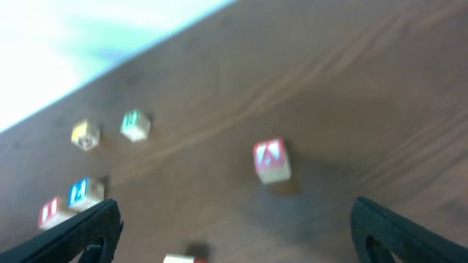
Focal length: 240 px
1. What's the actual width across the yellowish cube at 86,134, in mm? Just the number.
50
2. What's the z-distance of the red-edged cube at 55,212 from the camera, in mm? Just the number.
303
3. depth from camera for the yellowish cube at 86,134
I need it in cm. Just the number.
39.1
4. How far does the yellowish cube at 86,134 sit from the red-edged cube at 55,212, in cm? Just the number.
13.4
